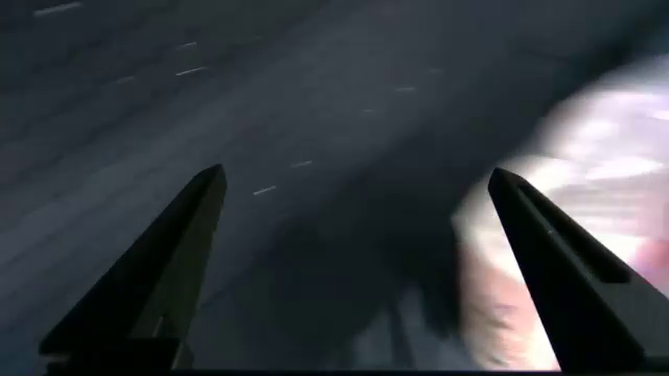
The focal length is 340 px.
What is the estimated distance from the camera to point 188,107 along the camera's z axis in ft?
1.037

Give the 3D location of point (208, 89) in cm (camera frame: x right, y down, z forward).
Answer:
(-11.6, -9.7, 32.0)

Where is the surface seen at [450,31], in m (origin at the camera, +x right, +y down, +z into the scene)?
(0.165, -0.228, 0.483)

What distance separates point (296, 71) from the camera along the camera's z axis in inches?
14.54

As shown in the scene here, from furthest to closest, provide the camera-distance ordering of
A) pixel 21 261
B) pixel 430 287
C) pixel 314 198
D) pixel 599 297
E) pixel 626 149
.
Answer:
1. pixel 314 198
2. pixel 430 287
3. pixel 21 261
4. pixel 626 149
5. pixel 599 297

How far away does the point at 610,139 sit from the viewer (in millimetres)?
182

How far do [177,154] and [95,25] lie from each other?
116mm

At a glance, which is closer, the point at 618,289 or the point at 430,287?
the point at 618,289

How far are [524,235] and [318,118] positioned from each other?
0.329m

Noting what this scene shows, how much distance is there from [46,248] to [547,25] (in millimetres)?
787

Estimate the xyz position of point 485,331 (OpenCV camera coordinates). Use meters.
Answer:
(0.105, 0.094, 0.235)

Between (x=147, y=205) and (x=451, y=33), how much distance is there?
446mm

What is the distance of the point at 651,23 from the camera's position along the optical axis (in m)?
0.563

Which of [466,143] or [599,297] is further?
[466,143]

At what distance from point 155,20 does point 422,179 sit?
339 millimetres

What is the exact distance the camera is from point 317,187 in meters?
0.439

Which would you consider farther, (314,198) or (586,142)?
(314,198)

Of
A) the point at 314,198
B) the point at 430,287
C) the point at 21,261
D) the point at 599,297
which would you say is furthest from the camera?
the point at 314,198

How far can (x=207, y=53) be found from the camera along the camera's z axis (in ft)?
1.011

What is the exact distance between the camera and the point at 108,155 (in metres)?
0.293

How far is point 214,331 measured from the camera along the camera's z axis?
1.298ft

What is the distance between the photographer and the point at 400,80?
18.33 inches

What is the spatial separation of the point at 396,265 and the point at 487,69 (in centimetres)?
36.9
